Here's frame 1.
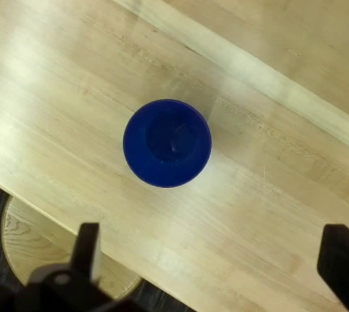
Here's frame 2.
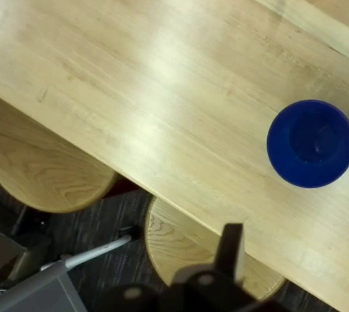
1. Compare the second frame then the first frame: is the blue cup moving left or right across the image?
left
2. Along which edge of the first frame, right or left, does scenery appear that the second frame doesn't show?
right
